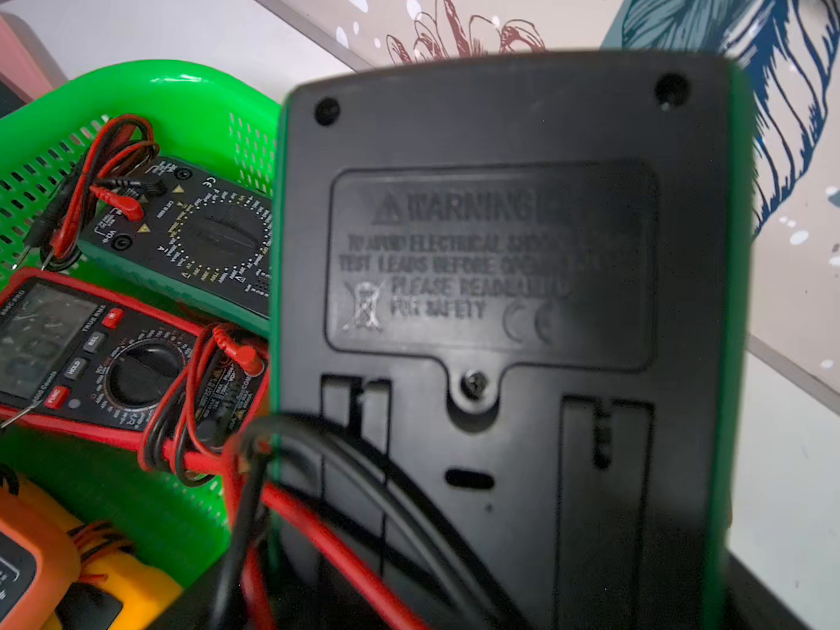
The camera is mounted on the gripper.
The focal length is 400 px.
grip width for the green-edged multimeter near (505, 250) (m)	0.077
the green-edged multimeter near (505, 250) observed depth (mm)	64
